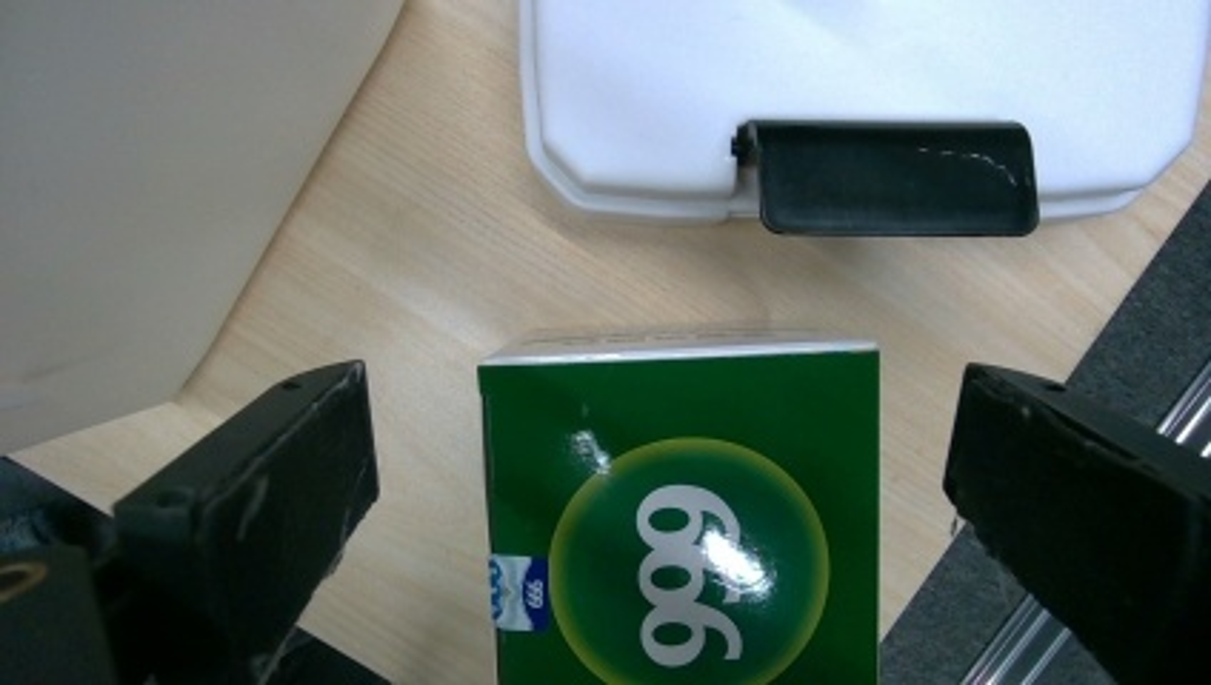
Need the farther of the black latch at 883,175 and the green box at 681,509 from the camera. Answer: Looks like the black latch.
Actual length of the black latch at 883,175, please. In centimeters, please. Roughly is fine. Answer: Estimated 7 cm.
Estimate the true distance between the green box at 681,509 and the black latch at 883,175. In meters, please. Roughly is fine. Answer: Somewhere around 0.09 m.
